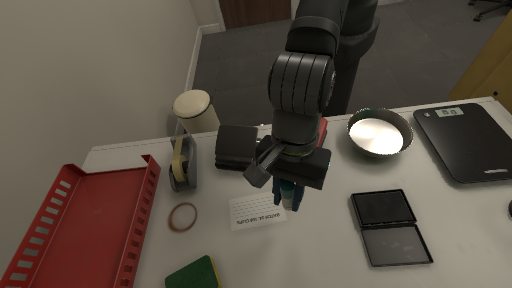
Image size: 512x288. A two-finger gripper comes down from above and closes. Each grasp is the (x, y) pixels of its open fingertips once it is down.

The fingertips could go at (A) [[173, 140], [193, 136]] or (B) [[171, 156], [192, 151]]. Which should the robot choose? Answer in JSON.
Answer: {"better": "B", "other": "off_balance"}

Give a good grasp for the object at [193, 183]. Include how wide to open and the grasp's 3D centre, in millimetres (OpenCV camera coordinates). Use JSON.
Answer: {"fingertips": [[169, 160], [199, 157]], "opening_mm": 83, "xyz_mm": [-188, 39, 587]}

